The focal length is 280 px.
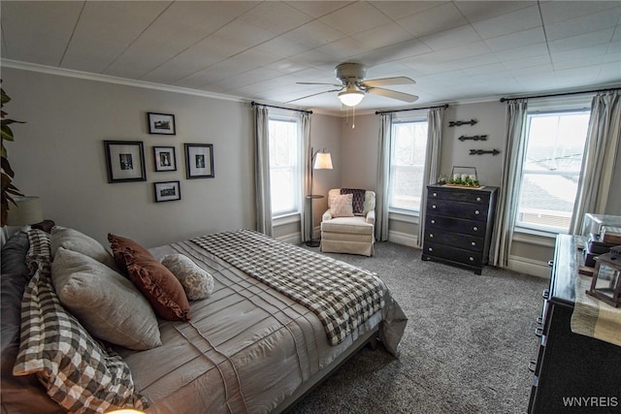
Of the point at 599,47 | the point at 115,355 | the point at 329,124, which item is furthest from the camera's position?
the point at 329,124

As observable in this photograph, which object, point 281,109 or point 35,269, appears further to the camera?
point 281,109

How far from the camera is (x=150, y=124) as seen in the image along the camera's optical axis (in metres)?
3.10

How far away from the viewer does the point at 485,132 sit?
154 inches

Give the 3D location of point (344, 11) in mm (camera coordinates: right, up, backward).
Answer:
(181, 1029, -1468)

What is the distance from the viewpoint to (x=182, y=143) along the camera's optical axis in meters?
3.41

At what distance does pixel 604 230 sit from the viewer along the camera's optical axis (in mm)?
1550

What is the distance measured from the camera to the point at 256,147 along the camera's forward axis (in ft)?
13.3

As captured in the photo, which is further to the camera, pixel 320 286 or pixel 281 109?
pixel 281 109

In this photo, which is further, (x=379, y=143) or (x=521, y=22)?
(x=379, y=143)

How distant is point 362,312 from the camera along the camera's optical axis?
1.95m

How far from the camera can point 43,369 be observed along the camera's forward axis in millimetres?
885

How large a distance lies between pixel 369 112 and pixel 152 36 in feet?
12.8

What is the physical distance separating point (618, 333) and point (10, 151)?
4074 millimetres

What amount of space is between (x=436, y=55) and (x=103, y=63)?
2.72m

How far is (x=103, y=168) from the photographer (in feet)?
9.36

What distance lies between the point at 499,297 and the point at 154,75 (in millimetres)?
4314

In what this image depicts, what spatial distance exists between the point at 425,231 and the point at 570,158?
1.89m

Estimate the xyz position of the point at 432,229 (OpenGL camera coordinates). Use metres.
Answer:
(1.77, -0.32, -4.06)

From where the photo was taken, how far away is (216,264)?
97.0 inches

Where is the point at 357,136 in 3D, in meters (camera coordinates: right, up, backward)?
(0.89, 1.34, -5.29)

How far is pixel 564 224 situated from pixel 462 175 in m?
1.32

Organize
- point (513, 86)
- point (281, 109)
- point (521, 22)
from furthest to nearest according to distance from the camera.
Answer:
1. point (281, 109)
2. point (513, 86)
3. point (521, 22)
